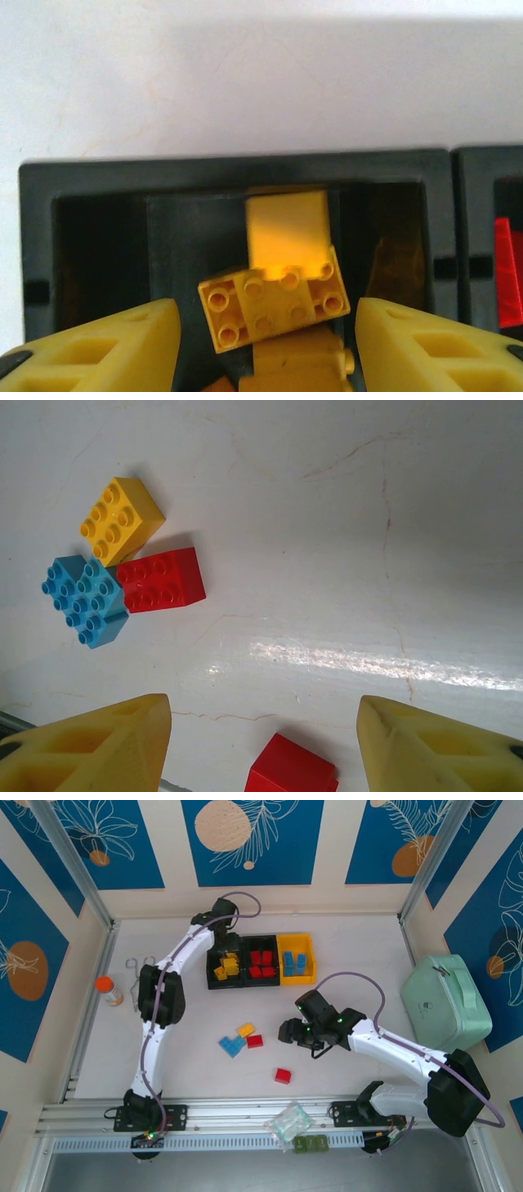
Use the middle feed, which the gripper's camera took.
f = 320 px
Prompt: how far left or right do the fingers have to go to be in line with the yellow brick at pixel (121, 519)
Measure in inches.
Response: left: 3.2 inches

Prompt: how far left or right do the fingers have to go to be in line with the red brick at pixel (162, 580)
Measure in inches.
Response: left: 2.3 inches

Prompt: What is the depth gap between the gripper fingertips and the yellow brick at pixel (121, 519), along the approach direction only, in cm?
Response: 11.5 centimeters

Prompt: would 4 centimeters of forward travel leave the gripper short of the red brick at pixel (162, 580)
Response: yes

